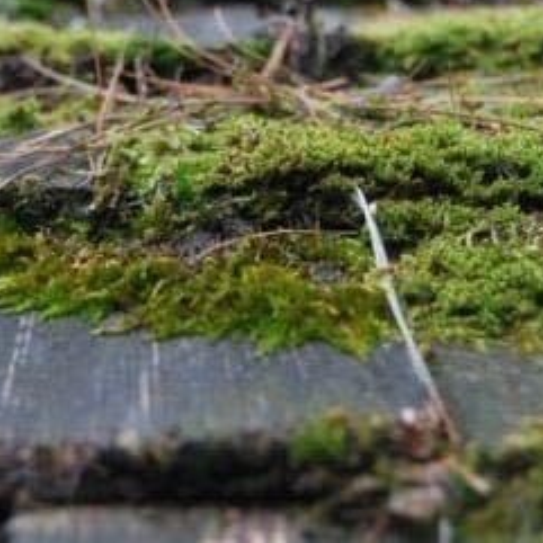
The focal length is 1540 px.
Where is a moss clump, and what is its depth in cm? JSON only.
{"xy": [316, 287], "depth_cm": 42.9}
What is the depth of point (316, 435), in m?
0.366
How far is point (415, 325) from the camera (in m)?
0.414
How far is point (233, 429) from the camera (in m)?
0.369
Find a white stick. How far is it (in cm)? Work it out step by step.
Pixel: (404, 323)
Opposite edges: (357, 188), (456, 444)
Span in the image = √((456 - 357)² + (444 - 188)²) = 274 px
True span ≈ 7.1 cm
Depth = focal length × true span / span in the image = 1540 × 7.1 / 274 = 39.9 cm
